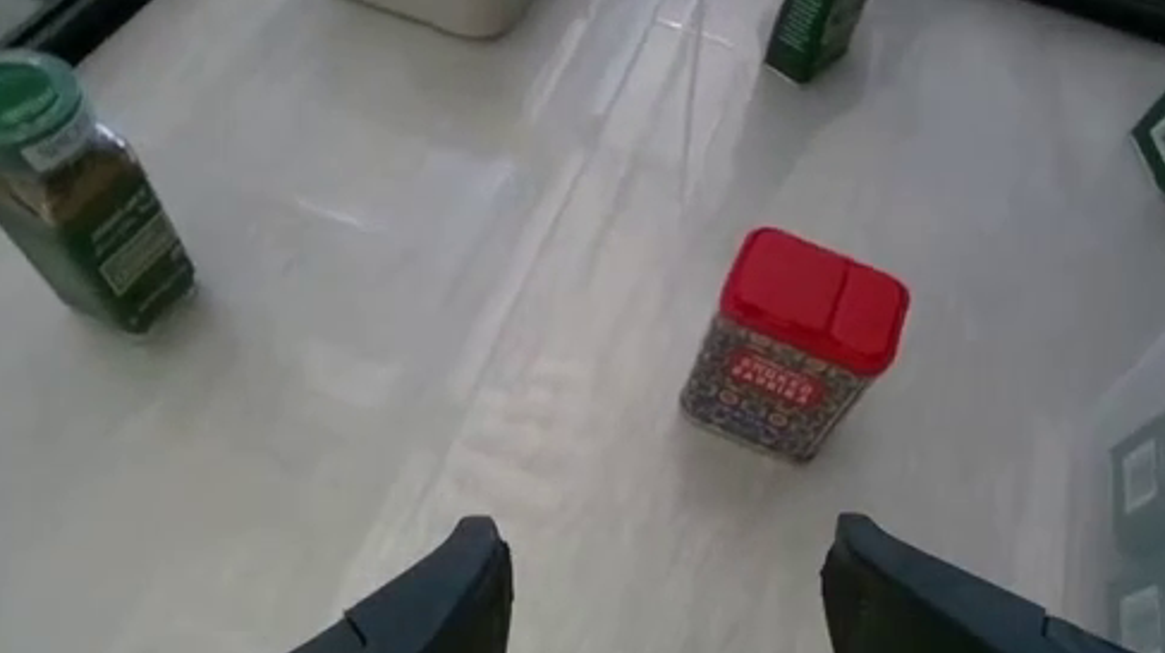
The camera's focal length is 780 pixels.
Do you know how wide the red spice container at [802, 343] is? In centimeters, please.
Answer: 6.0
How long is the red spice container at [802, 343] please? In centimeters, please.
Answer: 8.8
Tell me how far into the scene the red spice container at [802, 343] sits, measured from the camera. In centimeters, please.
Answer: 28.2
